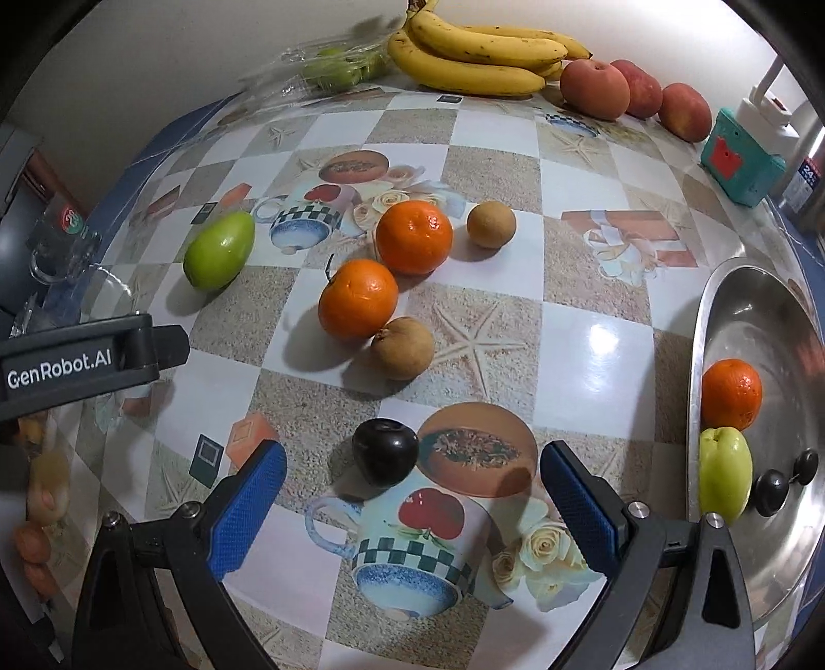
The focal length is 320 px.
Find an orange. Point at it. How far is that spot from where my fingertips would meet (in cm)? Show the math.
Where the fingertips would meet: at (413, 441), depth ≈ 12.9 cm
Orange: at (413, 233), depth ≈ 13.2 cm
Forward = object depth − fingertip depth = 13.2 − 12.9 = 0.3 cm
Right of the fingertips ≈ 0.0 cm
Down from the fingertips ≈ -9.0 cm
Total distance = √(forward² + right² + down²) = √(0.3² + 0.0² + (-9.0)²) = 9.0 cm
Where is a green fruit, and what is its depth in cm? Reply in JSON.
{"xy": [219, 252], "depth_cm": 14.9}
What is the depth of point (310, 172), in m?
0.202
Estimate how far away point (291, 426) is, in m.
0.137
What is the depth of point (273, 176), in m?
0.208
